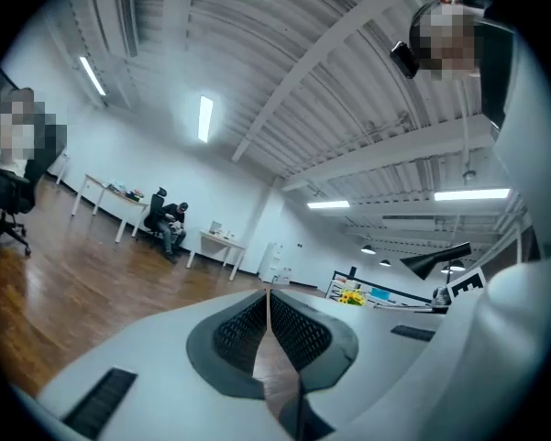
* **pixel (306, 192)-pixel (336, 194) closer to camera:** pixel (336, 194)
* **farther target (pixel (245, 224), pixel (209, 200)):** pixel (245, 224)
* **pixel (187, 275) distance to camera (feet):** 6.2
